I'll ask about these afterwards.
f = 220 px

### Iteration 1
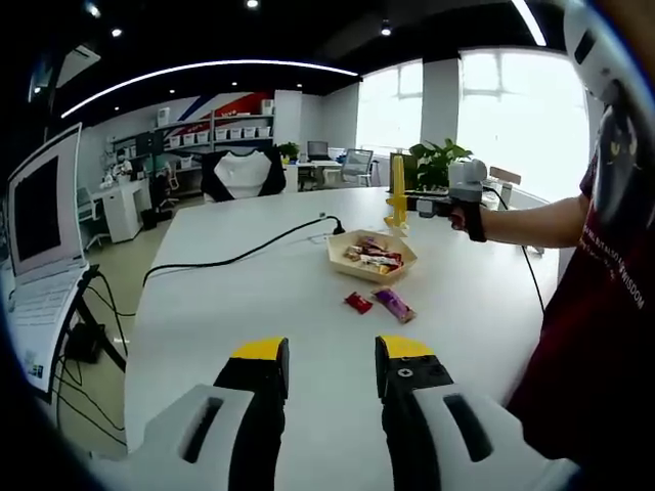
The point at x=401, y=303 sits 0.341 meters from the camera.

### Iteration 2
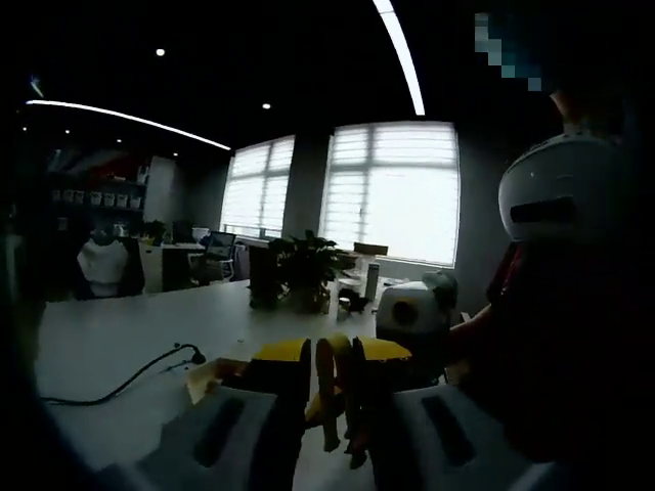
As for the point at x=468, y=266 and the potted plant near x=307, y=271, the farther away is the point at x=468, y=266.
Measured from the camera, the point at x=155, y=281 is 1.926 meters away.
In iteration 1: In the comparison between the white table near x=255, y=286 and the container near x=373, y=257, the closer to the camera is the white table.
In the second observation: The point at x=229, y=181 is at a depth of 3.757 meters.

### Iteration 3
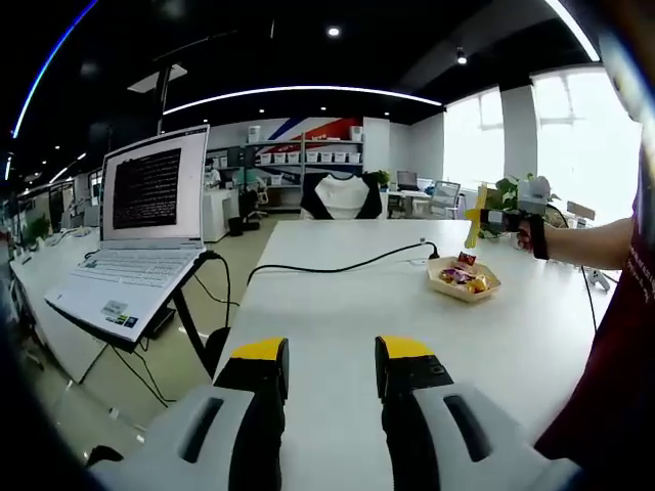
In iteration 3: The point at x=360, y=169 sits 4.783 meters from the camera.

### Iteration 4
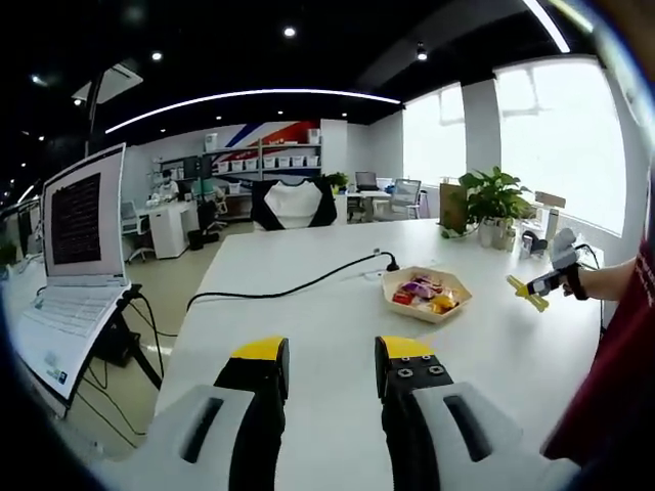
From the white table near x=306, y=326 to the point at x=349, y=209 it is 3.742 meters.
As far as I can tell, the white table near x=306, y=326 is 0.367 meters from the camera.
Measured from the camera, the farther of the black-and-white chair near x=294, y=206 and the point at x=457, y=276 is the black-and-white chair near x=294, y=206.
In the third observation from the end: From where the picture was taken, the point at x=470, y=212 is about 1.993 meters away.
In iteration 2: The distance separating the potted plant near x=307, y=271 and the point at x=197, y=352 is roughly 0.615 meters.

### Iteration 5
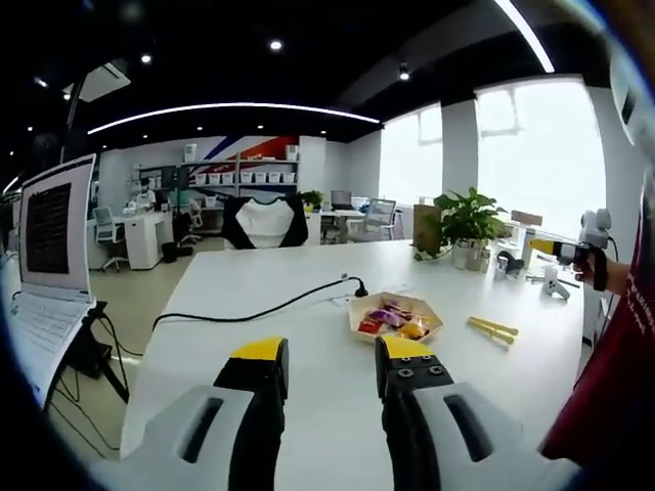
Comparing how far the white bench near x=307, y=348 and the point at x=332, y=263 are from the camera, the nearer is the white bench near x=307, y=348.

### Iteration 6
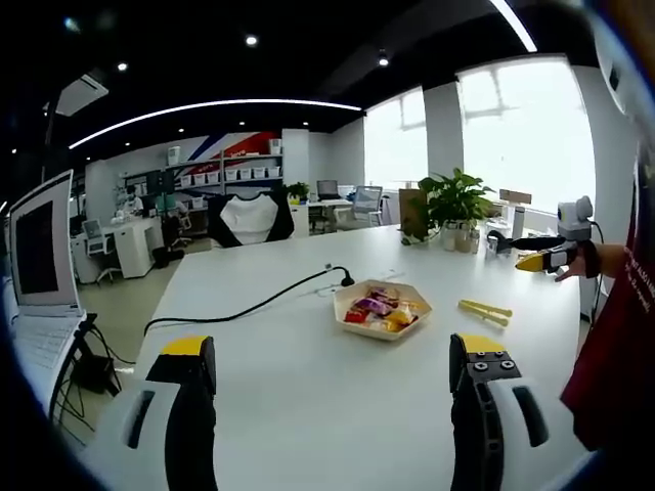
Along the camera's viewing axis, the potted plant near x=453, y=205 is 0.819 meters out.
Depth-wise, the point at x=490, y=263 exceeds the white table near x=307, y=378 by 0.402 meters.
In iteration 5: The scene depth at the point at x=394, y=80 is 2.333 meters.
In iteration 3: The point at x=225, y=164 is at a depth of 4.213 meters.
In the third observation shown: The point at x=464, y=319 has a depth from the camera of 0.344 meters.
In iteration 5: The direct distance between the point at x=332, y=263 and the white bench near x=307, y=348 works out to 0.512 meters.
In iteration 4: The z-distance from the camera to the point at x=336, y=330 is 0.359 meters.
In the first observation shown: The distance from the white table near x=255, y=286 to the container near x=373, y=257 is 0.260 meters.
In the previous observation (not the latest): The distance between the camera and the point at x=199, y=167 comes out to 4.053 meters.
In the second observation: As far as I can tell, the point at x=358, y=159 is 2.631 meters from the camera.
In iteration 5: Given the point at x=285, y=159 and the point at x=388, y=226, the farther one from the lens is the point at x=285, y=159.
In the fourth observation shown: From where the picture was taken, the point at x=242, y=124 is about 4.271 meters away.
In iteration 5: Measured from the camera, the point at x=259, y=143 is 4.528 meters away.
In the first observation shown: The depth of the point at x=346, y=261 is 0.479 meters.
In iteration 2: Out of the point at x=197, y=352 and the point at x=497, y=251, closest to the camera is the point at x=197, y=352.
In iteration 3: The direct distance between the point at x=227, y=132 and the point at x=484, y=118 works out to 5.488 meters.
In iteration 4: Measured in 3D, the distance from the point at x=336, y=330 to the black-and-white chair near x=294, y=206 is 0.888 meters.
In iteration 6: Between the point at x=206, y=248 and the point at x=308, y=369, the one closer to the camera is the point at x=308, y=369.
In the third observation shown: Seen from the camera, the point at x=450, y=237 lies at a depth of 0.873 meters.
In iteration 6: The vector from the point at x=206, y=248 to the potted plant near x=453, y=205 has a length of 3.860 meters.
